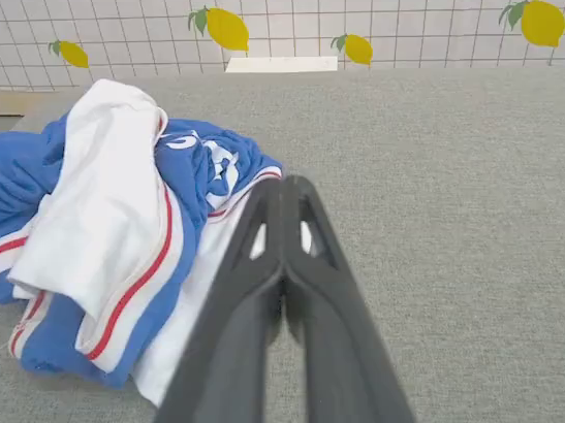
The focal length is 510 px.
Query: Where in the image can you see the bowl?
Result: I can't see the bowl here.
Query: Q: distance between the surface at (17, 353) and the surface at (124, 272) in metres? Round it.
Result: Estimated: 0.07 meters.
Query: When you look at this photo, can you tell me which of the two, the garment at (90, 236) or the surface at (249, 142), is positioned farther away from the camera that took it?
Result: It's the surface at (249, 142).
